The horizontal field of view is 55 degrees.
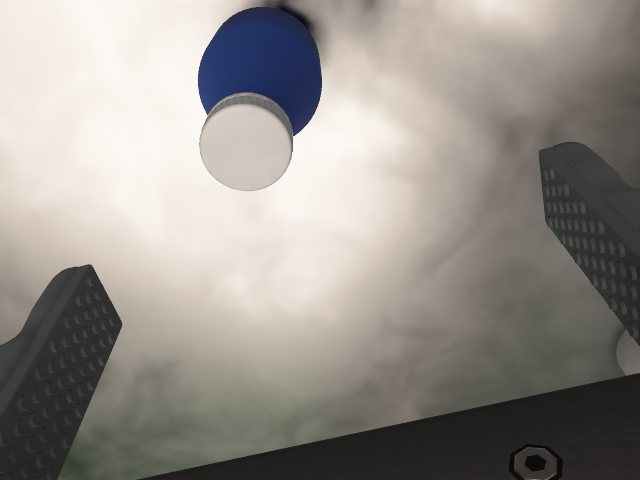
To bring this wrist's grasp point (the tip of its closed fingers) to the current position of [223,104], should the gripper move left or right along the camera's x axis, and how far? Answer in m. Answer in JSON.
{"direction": "left", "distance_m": 0.028}

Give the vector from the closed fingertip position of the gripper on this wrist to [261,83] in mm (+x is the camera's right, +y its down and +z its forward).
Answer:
(-18, -52, 49)

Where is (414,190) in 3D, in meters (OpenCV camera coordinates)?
(0.048, -0.025, 0.312)

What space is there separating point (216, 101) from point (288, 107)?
2.4cm

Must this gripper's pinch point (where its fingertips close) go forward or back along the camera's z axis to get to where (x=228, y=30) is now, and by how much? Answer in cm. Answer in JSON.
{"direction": "forward", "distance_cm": 8.0}

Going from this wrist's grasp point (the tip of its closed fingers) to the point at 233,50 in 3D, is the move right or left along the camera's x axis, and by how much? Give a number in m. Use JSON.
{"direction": "left", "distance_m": 0.030}

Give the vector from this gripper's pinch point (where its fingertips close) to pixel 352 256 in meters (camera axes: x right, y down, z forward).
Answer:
(0.018, 0.008, 0.177)

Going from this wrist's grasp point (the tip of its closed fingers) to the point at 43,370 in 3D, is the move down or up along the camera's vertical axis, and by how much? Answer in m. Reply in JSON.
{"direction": "down", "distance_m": 0.025}

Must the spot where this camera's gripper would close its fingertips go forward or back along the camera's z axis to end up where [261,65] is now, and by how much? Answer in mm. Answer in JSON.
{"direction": "forward", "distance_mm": 57}

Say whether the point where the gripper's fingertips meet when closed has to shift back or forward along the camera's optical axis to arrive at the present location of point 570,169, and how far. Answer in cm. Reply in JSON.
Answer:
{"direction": "back", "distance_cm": 2.3}

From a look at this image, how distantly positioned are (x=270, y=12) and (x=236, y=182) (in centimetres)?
9.9

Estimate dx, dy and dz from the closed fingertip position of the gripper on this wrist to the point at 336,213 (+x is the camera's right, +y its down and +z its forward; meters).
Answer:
(0.009, -0.014, 0.164)

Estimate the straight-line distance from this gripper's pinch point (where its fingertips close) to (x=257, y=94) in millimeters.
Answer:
59

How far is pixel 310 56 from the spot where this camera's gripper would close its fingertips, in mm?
110

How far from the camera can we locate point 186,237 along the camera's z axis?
12.65 inches

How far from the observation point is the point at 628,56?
0.925 ft

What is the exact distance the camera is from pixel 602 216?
0.11 m

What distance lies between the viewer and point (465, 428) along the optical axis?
0.204ft

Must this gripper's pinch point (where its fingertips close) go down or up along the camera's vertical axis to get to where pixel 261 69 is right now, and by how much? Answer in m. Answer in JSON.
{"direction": "up", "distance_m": 0.058}

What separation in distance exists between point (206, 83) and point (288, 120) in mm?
50
